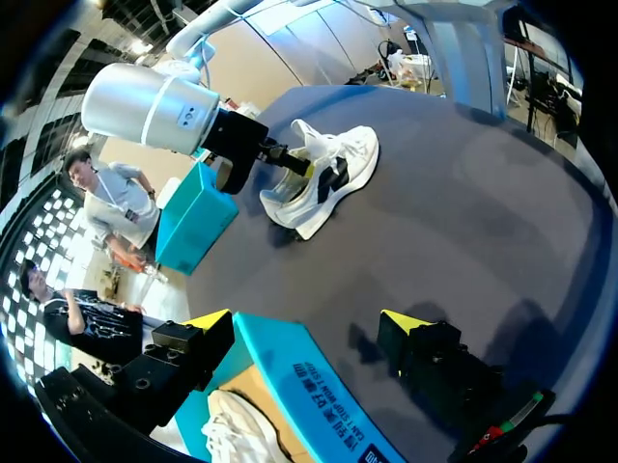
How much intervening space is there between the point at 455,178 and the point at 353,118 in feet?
1.171

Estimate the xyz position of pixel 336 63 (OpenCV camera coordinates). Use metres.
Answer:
(0.366, -2.164, 1.846)

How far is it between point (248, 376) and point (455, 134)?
0.666 m

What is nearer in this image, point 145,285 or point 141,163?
point 141,163

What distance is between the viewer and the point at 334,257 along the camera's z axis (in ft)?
1.180

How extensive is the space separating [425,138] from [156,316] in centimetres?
376.8

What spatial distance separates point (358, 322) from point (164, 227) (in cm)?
80.1

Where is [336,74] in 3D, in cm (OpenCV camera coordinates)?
(37.1, -204.9, 197.1)

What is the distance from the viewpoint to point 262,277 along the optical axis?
435 mm

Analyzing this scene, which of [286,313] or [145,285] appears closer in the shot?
[286,313]

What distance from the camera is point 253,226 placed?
0.533 metres

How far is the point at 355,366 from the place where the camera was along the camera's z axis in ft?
0.830

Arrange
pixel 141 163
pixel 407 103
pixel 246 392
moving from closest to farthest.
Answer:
pixel 246 392
pixel 407 103
pixel 141 163

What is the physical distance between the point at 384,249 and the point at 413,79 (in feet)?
7.722

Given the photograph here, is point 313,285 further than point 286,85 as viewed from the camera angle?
No

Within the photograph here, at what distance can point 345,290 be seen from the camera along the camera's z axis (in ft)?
1.050

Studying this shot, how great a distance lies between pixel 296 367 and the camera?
0.700ft

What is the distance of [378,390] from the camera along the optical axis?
21.7 cm

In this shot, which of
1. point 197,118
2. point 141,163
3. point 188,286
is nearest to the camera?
point 197,118

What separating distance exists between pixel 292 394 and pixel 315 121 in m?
0.723

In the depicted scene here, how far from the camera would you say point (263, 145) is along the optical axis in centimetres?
26.0

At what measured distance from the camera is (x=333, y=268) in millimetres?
351

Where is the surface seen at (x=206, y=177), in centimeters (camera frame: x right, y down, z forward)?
(-33.6, -19.4, 60.2)
